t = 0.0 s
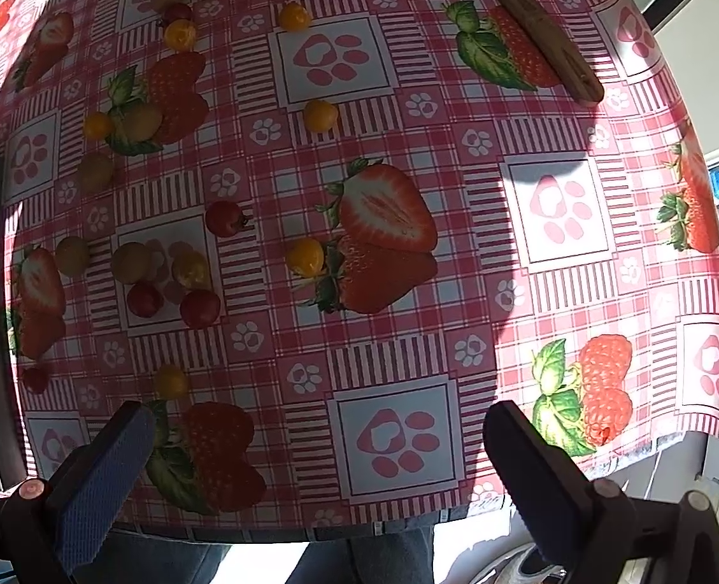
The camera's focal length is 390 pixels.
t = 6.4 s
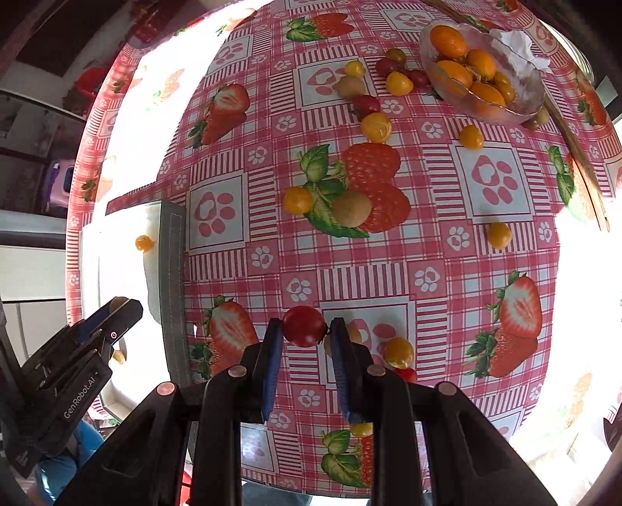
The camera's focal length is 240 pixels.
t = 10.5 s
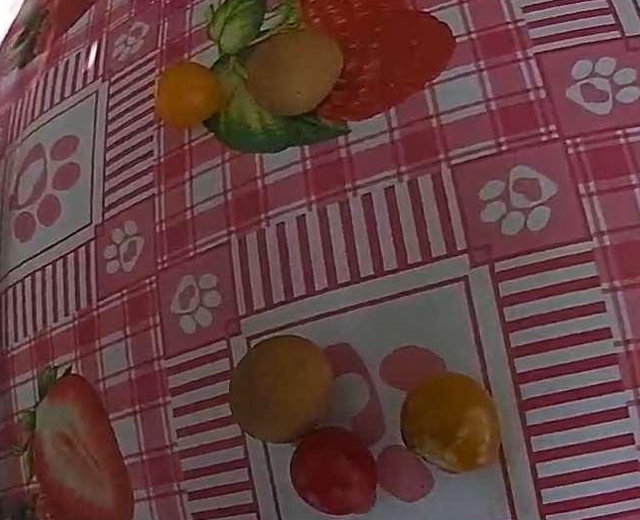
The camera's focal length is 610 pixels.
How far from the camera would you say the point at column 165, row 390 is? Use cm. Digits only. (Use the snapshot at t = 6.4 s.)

6.2

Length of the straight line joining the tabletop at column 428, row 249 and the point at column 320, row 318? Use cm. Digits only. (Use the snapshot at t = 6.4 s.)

10.0

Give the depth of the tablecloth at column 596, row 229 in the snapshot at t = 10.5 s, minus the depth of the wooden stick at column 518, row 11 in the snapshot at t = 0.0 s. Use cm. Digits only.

-7.9

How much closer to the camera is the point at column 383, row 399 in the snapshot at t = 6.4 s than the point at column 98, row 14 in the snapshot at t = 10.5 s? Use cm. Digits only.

19.4

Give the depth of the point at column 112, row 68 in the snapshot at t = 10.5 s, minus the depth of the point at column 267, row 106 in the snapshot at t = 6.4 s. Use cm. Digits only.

3.9

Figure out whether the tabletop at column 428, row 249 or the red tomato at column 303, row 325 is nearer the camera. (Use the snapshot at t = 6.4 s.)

red tomato

